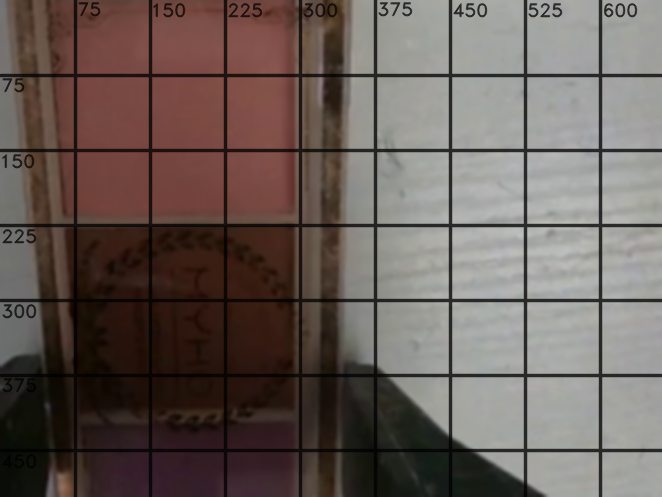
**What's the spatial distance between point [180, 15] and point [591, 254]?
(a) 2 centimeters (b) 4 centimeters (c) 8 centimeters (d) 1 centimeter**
c

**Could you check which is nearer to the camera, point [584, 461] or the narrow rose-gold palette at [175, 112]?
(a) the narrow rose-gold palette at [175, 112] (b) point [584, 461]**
a

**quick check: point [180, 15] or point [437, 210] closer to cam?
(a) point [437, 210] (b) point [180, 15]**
b

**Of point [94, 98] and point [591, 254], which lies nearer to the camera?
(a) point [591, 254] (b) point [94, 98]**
b

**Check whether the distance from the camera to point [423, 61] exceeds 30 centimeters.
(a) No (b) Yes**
a

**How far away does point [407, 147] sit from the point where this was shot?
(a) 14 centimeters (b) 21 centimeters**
a

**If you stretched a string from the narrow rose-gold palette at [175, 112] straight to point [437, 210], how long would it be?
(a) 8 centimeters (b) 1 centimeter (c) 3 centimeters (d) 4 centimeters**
d

